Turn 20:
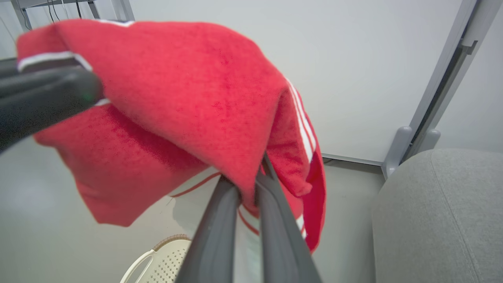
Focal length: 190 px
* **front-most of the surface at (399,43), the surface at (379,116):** the surface at (399,43)
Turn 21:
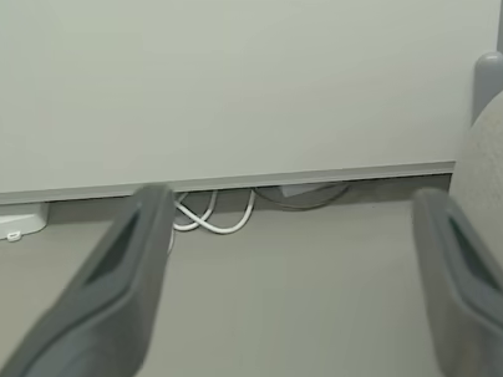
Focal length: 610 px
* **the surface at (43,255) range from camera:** 93.7 cm
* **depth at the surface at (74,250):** 93.7 cm
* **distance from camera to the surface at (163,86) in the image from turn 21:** 81.5 cm
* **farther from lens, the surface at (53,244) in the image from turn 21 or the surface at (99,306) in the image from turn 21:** the surface at (53,244) in the image from turn 21
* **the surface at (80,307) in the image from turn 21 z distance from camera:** 8.1 cm
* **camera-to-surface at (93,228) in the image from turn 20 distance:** 64.5 cm
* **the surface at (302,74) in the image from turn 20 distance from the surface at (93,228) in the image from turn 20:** 88.8 cm
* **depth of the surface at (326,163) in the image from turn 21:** 86.8 cm
